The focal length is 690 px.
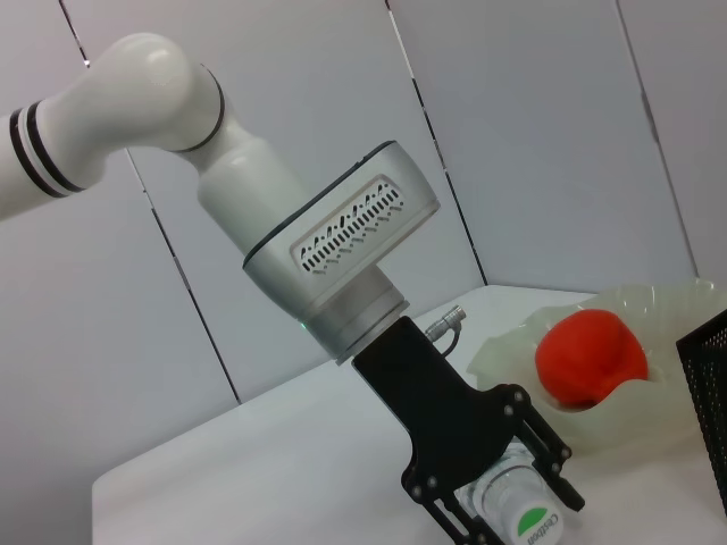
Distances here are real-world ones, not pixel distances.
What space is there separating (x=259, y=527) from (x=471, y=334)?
0.365 metres

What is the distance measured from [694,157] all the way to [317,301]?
40.1 cm

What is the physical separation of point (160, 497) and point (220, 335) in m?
0.235

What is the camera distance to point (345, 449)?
2.095 feet

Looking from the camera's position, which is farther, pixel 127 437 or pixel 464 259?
pixel 464 259

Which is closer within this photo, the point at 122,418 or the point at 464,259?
the point at 122,418

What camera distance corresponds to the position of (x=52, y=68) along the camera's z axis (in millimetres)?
781

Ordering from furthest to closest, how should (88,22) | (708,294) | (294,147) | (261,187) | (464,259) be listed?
(464,259)
(294,147)
(88,22)
(708,294)
(261,187)

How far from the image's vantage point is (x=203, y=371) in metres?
0.870

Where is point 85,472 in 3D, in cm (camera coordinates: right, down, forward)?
(-33.9, 23.7, 82.5)

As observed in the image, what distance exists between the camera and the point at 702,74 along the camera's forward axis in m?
0.558

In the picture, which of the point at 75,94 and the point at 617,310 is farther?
the point at 617,310

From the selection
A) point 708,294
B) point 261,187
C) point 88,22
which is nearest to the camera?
point 261,187

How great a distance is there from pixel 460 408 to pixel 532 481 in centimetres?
6.0

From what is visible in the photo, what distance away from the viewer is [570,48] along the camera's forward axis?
2.209ft

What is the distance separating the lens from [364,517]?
51.2 centimetres

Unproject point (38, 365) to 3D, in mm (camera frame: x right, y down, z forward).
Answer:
(-384, 105, 800)

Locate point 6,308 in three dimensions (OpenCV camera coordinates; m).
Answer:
(-0.412, 0.039, 0.783)

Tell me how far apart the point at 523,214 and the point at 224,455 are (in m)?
0.457

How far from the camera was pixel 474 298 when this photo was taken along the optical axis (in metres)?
0.973

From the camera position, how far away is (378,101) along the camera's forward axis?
938 mm

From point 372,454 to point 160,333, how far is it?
36.6 centimetres

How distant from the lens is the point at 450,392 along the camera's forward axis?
39.0 centimetres
